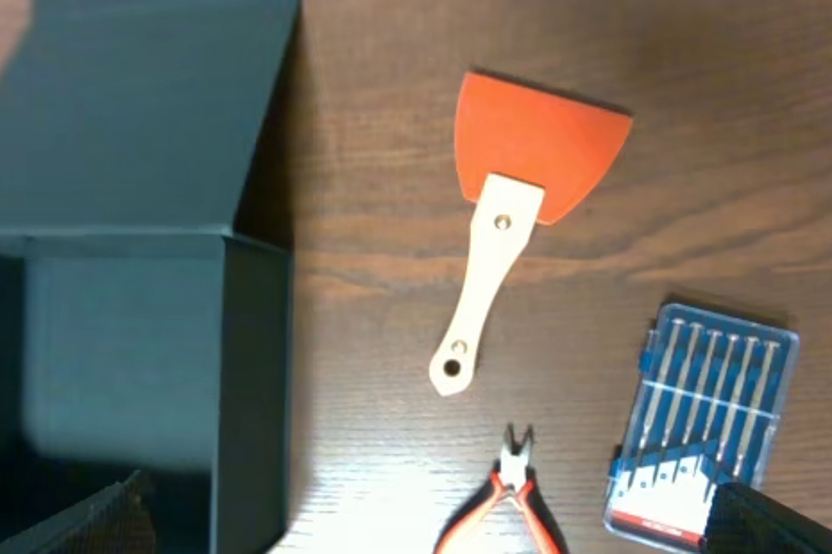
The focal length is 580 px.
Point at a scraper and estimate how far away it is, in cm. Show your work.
Position in the image: (541, 142)
Edges: (466, 386), (549, 94)
Apparent size = sqrt((549 - 466)^2 + (386 - 94)^2) = 304 px
True size ≈ 17.5 cm
Depth = focal length * true size / apparent size = 580 * 17.5 / 304 = 33.4 cm
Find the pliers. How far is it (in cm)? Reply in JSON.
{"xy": [509, 483], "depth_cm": 34.1}
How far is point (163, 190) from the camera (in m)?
0.305
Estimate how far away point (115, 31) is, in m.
0.387
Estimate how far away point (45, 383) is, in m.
0.395
